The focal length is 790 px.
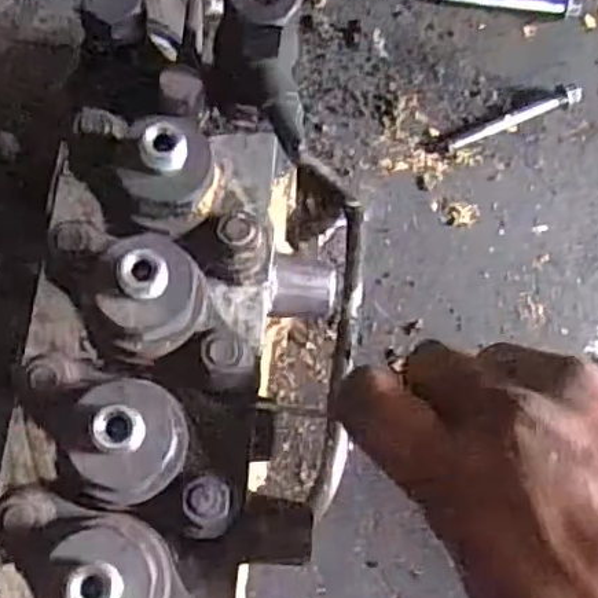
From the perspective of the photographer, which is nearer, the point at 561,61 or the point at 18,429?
the point at 18,429

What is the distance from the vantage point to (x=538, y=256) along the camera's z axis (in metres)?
0.507

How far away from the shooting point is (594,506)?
0.199 m

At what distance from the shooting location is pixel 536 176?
0.513 m

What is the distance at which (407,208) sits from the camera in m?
0.508

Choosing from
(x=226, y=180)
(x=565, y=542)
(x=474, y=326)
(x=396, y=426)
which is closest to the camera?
(x=565, y=542)

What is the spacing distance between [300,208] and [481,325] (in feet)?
0.447

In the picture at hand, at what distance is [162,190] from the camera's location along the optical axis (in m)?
0.244

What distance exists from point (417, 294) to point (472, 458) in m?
0.292

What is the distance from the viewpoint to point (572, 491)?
0.201 metres

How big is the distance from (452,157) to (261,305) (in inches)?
11.09

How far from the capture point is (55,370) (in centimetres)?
23.4

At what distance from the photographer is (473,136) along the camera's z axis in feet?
1.686

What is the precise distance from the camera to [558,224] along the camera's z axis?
0.508 meters

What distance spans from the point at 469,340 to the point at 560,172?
0.125 metres

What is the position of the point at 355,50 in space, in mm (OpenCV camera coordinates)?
(37, -162, 518)

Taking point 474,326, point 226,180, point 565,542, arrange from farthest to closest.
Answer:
point 474,326 → point 226,180 → point 565,542

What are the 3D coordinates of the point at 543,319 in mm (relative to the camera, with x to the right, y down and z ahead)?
(154, 13, 502)

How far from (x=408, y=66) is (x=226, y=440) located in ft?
1.136

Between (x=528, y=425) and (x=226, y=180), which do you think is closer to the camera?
(x=528, y=425)

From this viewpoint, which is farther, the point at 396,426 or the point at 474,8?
the point at 474,8

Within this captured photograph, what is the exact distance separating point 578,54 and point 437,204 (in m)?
0.138

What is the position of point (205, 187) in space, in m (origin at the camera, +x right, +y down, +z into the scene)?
(-0.030, -0.036, 0.253)
